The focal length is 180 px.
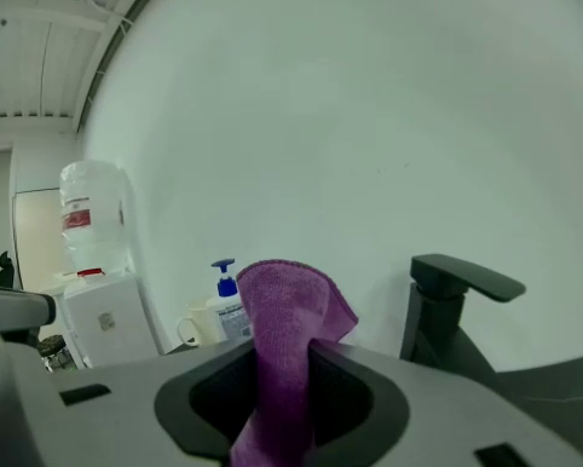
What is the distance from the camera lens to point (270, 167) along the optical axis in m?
0.267

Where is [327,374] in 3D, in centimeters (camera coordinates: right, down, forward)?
(1.7, 6.4, 6.9)

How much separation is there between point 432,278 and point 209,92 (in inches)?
18.40

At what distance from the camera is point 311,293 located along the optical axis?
0.102 m

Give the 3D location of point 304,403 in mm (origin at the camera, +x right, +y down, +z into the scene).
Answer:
(8, 85, 70)

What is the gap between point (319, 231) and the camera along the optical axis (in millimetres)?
245

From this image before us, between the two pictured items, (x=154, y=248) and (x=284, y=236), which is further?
(x=154, y=248)

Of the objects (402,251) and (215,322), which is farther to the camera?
(215,322)

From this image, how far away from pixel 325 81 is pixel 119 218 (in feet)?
2.891

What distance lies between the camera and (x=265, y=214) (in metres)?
0.282

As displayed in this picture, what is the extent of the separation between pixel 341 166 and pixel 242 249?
0.209m

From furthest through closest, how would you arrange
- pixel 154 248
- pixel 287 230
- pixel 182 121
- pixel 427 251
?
1. pixel 154 248
2. pixel 182 121
3. pixel 287 230
4. pixel 427 251

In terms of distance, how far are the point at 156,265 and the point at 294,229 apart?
1.654ft

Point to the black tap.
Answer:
(449, 307)

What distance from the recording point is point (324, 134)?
0.736ft

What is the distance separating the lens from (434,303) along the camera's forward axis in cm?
12.2

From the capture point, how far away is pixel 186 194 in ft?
1.214

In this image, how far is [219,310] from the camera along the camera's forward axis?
0.252 m
